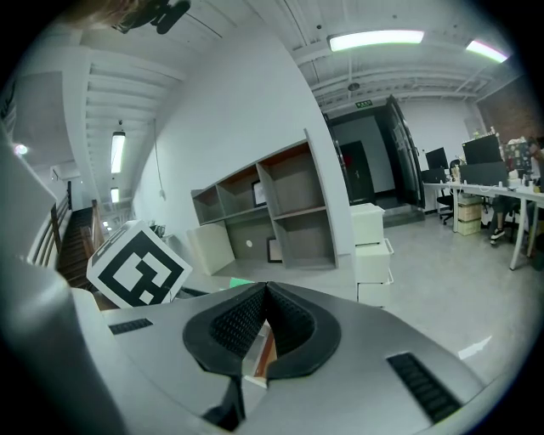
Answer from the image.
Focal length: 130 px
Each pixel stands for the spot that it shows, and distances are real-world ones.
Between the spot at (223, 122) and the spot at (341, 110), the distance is 2.791 m.
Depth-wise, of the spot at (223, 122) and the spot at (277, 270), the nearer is the spot at (277, 270).
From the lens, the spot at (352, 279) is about 0.404 m away.
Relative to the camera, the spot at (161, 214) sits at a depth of 1.568 m.
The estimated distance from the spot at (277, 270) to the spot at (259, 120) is 0.847 m.
